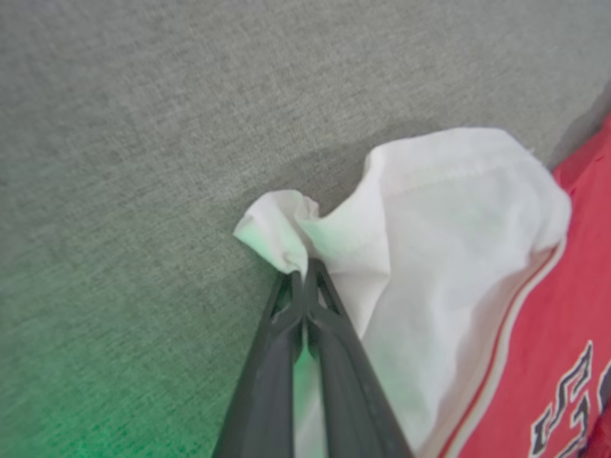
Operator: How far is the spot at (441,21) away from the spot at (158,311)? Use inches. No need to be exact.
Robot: 7 in
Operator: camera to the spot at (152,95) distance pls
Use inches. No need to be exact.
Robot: The spot at (152,95) sits about 4 in away.
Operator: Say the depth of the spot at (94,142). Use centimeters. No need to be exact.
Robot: It's 9 cm away.
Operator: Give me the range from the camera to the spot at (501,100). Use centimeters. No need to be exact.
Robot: It's about 17 cm away.
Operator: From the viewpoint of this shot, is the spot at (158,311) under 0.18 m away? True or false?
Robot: True
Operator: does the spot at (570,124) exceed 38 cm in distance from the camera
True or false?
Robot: False
